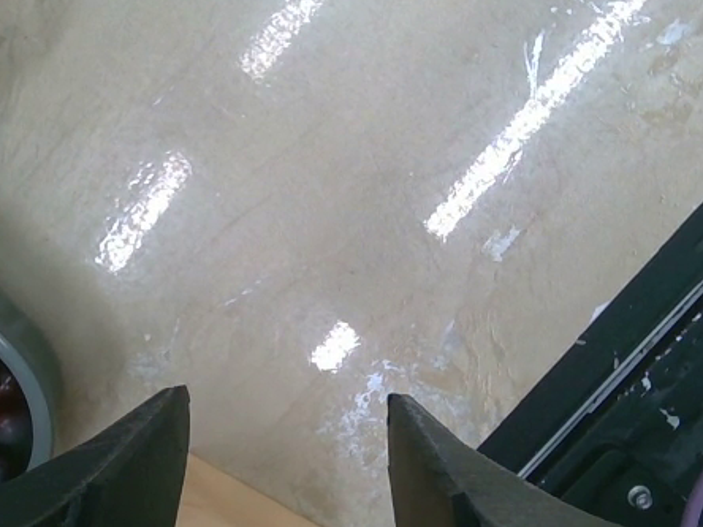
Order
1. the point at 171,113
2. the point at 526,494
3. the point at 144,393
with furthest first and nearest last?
the point at 144,393
the point at 171,113
the point at 526,494

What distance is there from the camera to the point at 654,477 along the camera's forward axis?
35.6 cm

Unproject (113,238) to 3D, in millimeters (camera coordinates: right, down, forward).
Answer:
(-123, -13, 312)

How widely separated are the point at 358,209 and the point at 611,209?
133 mm

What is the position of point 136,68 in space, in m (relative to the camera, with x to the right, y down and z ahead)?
(-0.104, -0.094, 0.299)

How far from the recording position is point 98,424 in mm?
330

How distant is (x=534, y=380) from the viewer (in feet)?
1.136

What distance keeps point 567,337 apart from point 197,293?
7.98 inches

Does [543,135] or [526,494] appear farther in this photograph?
[543,135]

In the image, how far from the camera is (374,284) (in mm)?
328

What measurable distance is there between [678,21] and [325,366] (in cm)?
24.7

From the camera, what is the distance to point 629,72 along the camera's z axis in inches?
12.54

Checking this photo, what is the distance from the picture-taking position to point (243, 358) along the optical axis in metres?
0.330

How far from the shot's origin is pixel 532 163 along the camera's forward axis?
0.323 m

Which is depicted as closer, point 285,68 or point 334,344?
point 285,68

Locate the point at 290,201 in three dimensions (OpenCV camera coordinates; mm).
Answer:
(-31, -31, 317)

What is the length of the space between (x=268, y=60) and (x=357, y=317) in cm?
13.7

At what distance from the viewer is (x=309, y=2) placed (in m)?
0.300

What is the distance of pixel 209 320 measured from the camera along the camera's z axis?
32.5 centimetres

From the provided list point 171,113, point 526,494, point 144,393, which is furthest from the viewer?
point 144,393

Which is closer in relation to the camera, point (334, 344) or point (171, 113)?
point (171, 113)

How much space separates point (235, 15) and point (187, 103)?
4.7cm

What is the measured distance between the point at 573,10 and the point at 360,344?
197mm
